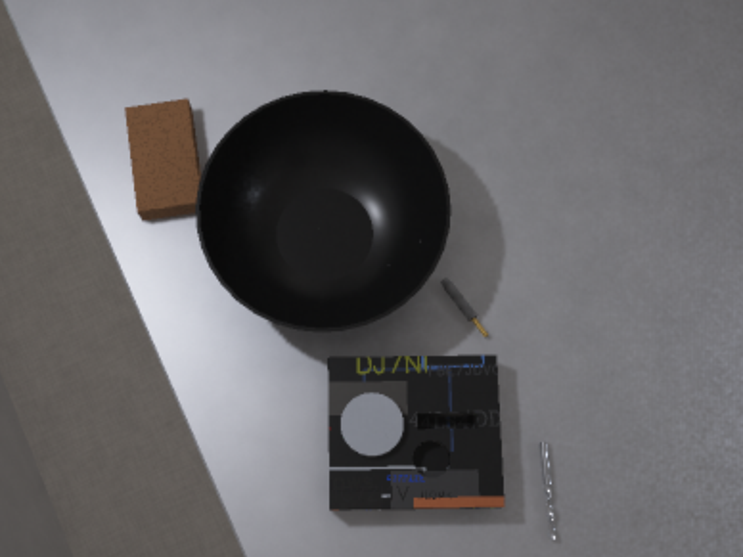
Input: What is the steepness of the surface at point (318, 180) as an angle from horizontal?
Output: 14°
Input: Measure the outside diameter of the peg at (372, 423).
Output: 5 centimetres
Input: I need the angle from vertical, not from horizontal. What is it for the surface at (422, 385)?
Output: 90°
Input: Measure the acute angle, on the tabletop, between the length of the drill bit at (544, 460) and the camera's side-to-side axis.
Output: 87°
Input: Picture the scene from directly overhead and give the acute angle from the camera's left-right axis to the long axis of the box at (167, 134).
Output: 80°
